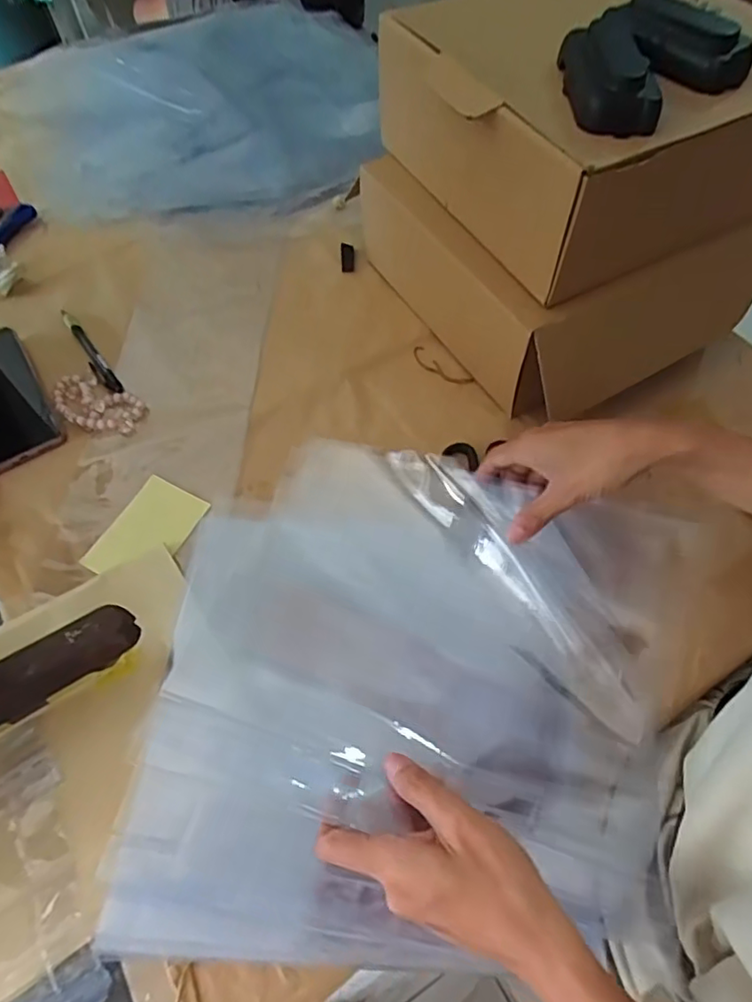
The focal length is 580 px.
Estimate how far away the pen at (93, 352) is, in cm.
58.3
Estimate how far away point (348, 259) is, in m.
0.640
